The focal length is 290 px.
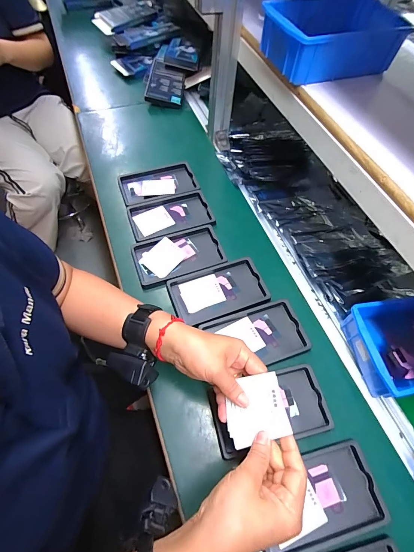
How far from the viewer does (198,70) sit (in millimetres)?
809

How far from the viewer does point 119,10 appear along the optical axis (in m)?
0.952

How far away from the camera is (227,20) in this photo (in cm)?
53.1

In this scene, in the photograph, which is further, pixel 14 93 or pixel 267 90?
pixel 14 93

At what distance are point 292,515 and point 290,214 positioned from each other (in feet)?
1.609

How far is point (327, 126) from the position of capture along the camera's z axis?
1.347 ft

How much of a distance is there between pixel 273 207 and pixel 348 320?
0.872 feet

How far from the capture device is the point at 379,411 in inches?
17.12

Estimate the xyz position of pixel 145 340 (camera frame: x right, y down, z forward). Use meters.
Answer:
(-0.077, 0.081, 0.368)

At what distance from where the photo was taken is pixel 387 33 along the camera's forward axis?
0.413 metres

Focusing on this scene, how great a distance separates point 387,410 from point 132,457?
1.382 feet

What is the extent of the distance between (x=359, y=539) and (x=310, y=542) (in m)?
0.060

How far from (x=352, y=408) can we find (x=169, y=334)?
29.7 centimetres

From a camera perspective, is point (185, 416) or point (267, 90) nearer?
point (185, 416)

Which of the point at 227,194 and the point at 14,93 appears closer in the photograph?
the point at 227,194

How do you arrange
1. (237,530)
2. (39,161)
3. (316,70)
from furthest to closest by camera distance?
(39,161), (316,70), (237,530)

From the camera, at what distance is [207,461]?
0.385m

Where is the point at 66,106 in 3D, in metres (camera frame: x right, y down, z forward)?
(-0.524, -0.632, 1.096)

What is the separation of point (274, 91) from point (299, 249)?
11.01 inches

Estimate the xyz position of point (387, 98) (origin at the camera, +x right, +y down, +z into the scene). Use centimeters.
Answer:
(27.9, -27.5, 45.5)

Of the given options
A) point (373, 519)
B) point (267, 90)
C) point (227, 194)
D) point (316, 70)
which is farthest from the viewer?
point (227, 194)

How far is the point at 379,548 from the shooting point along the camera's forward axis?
1.139ft

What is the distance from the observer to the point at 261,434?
12.32 inches
